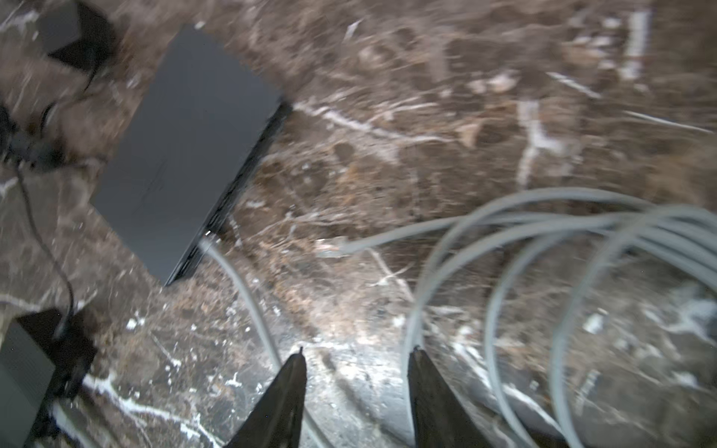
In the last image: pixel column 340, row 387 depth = 18 cm
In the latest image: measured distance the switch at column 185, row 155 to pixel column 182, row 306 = 12 cm
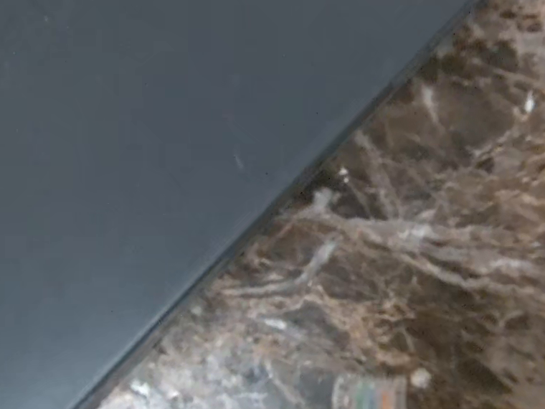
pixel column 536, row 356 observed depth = 9 cm
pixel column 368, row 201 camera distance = 10 cm
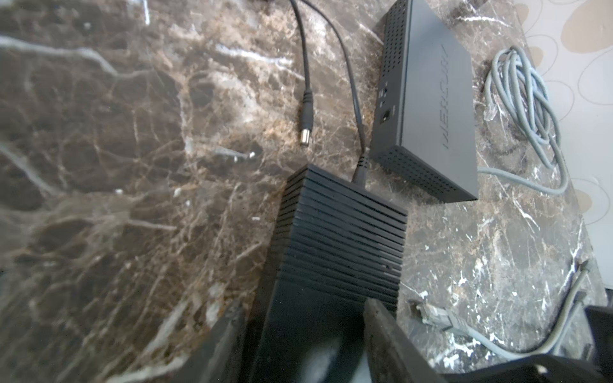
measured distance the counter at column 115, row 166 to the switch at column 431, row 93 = 21 cm
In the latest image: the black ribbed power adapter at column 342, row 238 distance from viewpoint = 10 cm
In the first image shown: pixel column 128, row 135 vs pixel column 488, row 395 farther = pixel column 128, row 135
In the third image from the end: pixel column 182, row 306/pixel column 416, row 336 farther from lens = pixel column 182, row 306
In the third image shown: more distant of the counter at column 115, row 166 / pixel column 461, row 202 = pixel column 461, row 202
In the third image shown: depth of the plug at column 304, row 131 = 13 cm
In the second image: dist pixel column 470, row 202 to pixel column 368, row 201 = 2 cm
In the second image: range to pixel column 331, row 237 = 10 cm
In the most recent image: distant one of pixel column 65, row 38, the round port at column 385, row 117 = the round port at column 385, row 117
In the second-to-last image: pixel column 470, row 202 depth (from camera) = 9 cm
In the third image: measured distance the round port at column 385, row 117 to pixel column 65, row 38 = 17 cm
